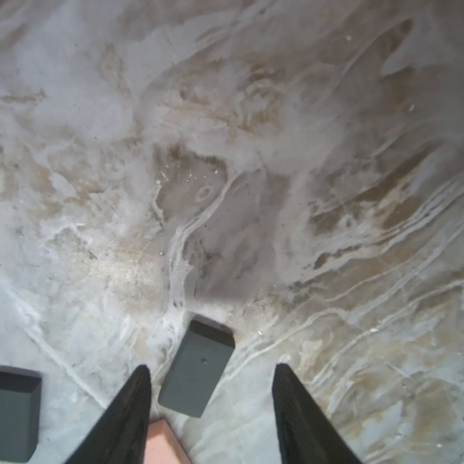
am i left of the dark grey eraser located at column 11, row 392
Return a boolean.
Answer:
false
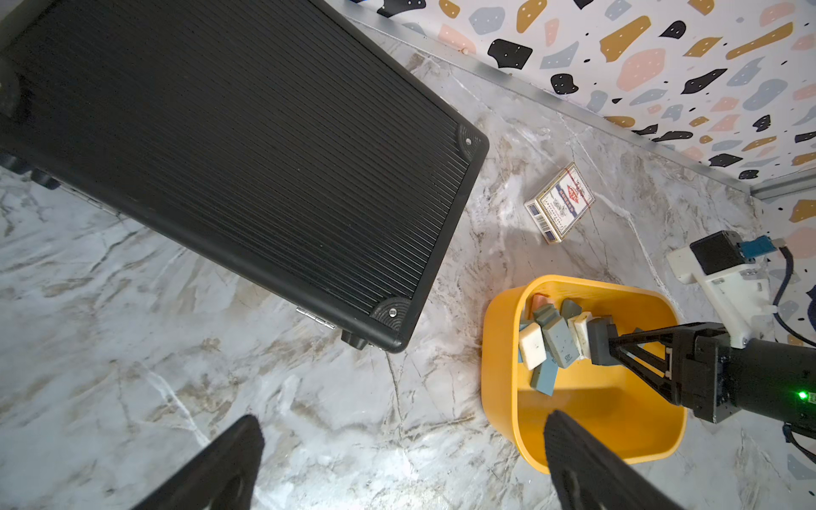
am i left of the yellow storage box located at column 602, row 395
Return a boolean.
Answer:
true
